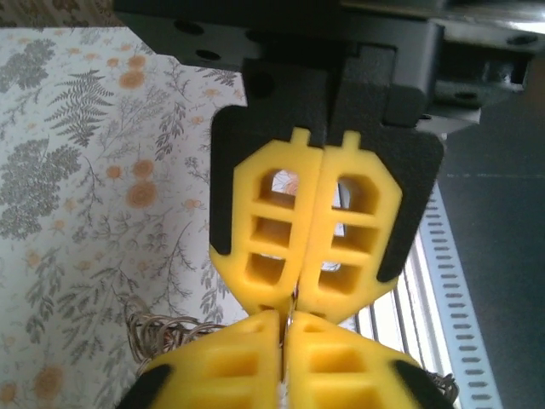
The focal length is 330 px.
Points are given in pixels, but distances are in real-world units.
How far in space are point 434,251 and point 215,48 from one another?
1.261 feet

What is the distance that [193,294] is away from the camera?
369 millimetres

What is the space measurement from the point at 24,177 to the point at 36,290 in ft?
0.541

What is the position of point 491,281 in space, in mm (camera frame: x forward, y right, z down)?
(377, 248, 88)

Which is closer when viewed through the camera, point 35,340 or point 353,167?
point 353,167

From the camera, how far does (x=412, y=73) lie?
67mm

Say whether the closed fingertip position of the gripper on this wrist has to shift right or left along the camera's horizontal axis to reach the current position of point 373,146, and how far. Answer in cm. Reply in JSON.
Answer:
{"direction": "right", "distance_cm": 2.0}

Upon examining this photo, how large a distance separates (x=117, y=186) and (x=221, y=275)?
0.395m

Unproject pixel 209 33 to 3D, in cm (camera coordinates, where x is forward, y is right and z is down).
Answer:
(7.3, -1.5, -3.8)

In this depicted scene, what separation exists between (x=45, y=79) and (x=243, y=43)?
0.600 meters

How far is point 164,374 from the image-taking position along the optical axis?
0.061 meters

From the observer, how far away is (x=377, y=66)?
0.220ft

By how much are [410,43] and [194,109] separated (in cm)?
47.0

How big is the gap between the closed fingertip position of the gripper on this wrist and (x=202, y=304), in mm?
293

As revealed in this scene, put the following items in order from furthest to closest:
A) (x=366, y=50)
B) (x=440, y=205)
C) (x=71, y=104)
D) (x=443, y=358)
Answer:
(x=71, y=104) → (x=440, y=205) → (x=443, y=358) → (x=366, y=50)

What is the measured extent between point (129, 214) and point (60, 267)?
97mm

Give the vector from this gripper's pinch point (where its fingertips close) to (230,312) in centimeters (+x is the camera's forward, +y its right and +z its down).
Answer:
(26.7, -5.1, 8.2)

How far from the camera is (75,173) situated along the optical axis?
44.4 centimetres

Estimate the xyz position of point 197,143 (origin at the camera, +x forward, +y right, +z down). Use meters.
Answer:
(0.467, -0.109, -0.086)

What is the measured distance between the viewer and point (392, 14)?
0.066 m

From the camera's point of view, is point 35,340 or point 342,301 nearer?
point 342,301

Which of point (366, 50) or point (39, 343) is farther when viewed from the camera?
point (39, 343)

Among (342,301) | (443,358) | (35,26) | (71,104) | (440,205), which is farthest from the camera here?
(35,26)

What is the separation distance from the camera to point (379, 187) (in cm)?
7.7

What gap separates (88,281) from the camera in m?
0.376

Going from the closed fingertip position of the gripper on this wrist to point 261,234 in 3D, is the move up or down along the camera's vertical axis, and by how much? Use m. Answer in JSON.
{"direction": "up", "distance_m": 0.026}

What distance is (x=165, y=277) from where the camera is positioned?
37.9 centimetres
